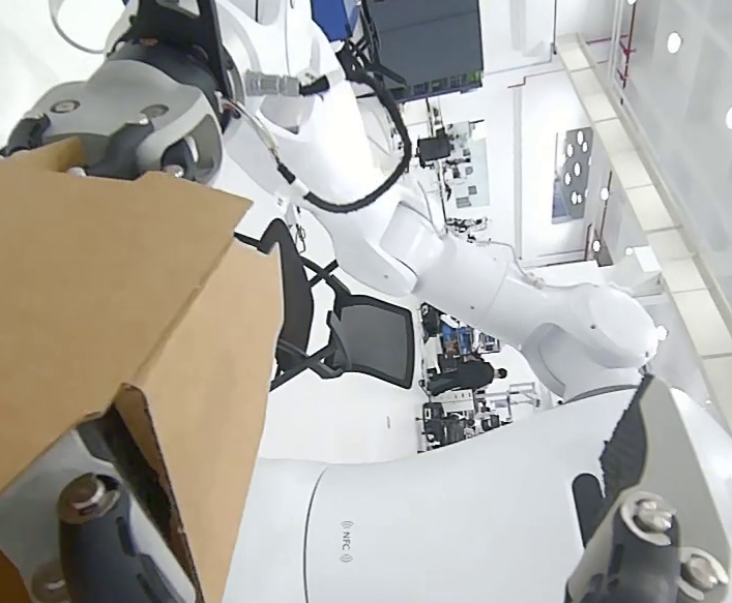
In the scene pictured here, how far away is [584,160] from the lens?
7.344 m

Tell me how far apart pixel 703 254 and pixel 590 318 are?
254.52 inches

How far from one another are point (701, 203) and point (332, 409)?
5.363m

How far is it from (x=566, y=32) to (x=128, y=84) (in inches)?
363.81

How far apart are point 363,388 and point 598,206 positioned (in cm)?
492.9

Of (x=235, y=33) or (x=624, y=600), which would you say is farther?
(x=235, y=33)

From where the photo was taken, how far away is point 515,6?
7453 mm

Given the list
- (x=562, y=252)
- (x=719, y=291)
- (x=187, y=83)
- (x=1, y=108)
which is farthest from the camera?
(x=562, y=252)

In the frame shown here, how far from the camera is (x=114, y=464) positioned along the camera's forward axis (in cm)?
8.5

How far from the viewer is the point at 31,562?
0.074m

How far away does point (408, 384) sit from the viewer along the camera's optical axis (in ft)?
5.768

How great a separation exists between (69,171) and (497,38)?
28.603ft

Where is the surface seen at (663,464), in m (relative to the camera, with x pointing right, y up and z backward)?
(0.057, -0.031, -0.089)

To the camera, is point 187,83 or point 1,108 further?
point 1,108

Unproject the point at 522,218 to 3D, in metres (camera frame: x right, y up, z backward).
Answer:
(2.333, 1.228, -7.508)

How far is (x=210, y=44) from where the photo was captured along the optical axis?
0.245 metres

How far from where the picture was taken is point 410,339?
1.902 m

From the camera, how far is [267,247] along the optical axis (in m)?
1.675

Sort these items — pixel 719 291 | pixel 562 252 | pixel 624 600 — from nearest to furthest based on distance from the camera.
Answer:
pixel 624 600
pixel 719 291
pixel 562 252

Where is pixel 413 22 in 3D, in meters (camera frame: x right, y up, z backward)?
(0.493, 2.885, -5.379)

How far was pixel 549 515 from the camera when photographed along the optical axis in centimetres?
40.3

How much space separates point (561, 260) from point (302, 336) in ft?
21.334
